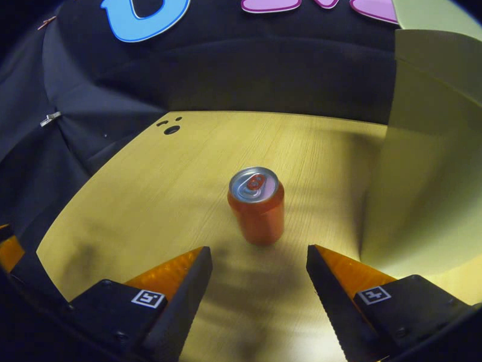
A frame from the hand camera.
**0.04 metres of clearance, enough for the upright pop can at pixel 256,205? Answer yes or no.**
no

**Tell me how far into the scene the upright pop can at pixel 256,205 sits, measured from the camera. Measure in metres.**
0.183 metres

